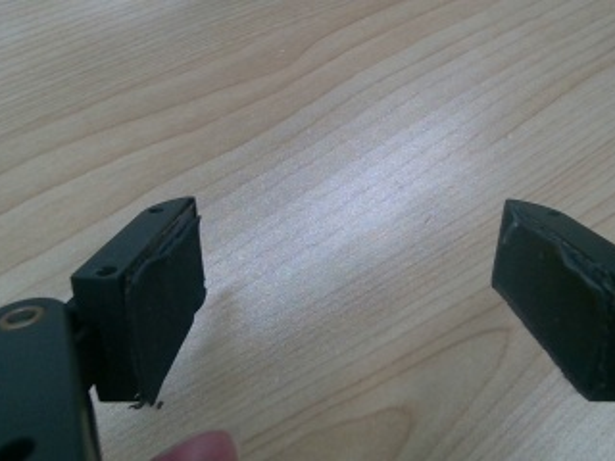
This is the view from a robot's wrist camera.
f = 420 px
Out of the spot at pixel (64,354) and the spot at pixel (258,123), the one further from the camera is the spot at pixel (258,123).
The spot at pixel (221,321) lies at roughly 5 inches from the camera.
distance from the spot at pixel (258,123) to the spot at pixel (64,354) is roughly 4 inches
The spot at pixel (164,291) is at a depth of 3 inches.
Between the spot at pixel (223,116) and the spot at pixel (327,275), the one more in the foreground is the spot at pixel (327,275).
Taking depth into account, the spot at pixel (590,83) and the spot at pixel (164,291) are 7 inches apart.
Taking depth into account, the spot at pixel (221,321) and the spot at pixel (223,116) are 3 inches apart.
